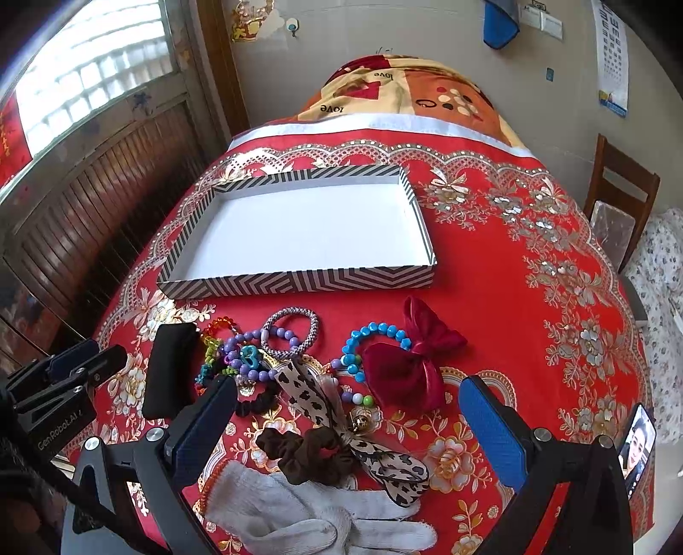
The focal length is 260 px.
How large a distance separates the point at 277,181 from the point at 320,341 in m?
0.29

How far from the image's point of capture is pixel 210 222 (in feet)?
1.25

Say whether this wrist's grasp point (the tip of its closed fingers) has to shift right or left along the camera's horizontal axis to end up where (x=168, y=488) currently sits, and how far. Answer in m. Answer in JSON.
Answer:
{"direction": "left", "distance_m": 0.045}

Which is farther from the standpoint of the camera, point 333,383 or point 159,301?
point 159,301

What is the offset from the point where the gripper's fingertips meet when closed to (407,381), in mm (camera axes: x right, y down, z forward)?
(47, 24, 62)

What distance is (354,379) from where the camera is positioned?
216 mm

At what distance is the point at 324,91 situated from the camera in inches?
21.56

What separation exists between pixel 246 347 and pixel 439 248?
250 millimetres

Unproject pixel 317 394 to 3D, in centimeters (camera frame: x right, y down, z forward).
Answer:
(-1.9, 6.6, 18.2)

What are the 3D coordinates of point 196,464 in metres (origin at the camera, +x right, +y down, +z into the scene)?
(-0.049, 0.054, 0.066)

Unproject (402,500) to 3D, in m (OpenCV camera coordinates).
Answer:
(0.041, 0.139, 0.143)

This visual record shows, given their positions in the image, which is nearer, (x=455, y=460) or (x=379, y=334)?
(x=455, y=460)

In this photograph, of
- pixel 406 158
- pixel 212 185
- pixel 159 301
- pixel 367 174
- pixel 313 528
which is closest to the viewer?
pixel 313 528

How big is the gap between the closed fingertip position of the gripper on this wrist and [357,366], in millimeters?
91

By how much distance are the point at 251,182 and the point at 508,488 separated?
52.9 centimetres

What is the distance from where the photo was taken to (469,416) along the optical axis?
9.6 cm

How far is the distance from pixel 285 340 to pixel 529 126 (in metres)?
0.97

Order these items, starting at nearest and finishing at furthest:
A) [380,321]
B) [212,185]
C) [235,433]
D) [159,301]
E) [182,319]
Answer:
[235,433]
[380,321]
[182,319]
[159,301]
[212,185]

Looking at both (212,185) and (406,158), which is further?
(212,185)

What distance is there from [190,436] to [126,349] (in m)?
0.31

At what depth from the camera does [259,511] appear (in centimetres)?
15.0

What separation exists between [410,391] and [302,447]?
9.0cm

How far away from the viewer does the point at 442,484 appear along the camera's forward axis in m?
0.16

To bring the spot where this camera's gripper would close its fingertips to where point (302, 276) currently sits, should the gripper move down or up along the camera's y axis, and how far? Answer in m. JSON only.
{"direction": "up", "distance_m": 0.063}

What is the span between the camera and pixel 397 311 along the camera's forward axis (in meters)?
0.26

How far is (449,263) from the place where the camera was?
0.964 feet

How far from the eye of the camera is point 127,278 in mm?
337
